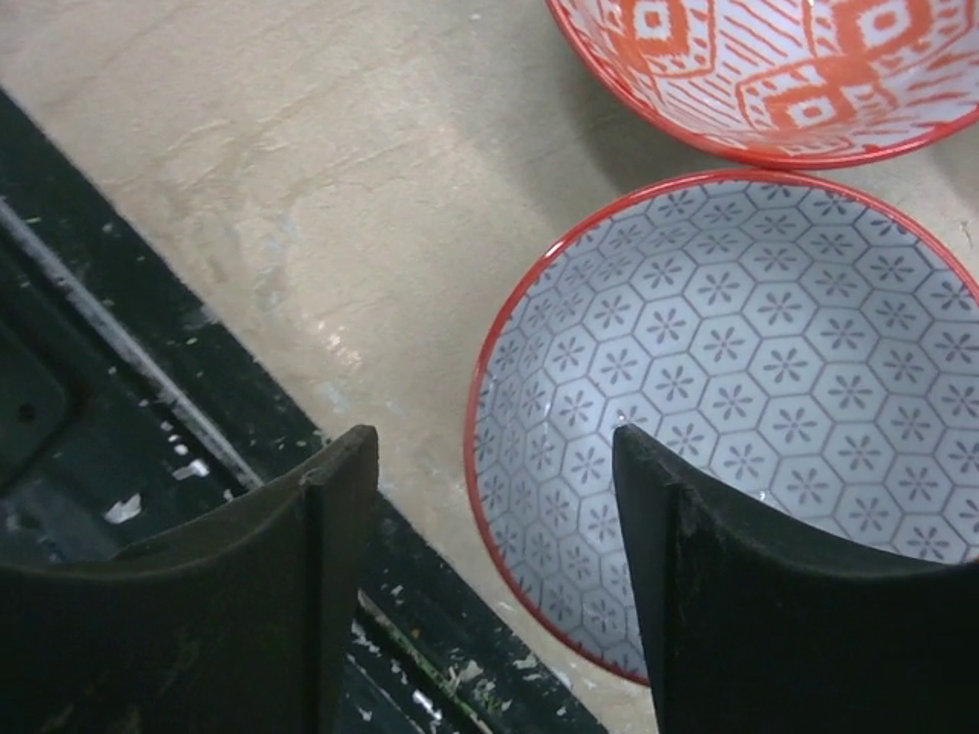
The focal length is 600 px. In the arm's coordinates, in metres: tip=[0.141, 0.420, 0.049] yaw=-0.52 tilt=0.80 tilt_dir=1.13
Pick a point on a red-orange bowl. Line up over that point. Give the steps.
Red-orange bowl: at (765, 69)
Going straight down, the gripper lands at: (494, 438)
Offset right in the image ≈ 0.070 m
Offset up in the image ≈ 0.094 m
Image right, in the arm's axes = (cos(yaw), sin(yaw)) = (cos(-0.52), sin(-0.52)) = (0.868, -0.497)
Image up, in the arm's axes = (-sin(yaw), cos(yaw)) = (0.497, 0.868)
Move = offset right × image right + offset up × image up = 0.070 × (0.868, -0.497) + 0.094 × (0.497, 0.868) = (0.107, 0.047) m
Goal = tip + move = (0.141, 0.420) + (0.107, 0.047) = (0.248, 0.467) m
Length of the move = √(0.107² + 0.047²) = 0.117 m
Lined up before the move (within 0.02 m)? 0.117 ≥ 0.02, so no
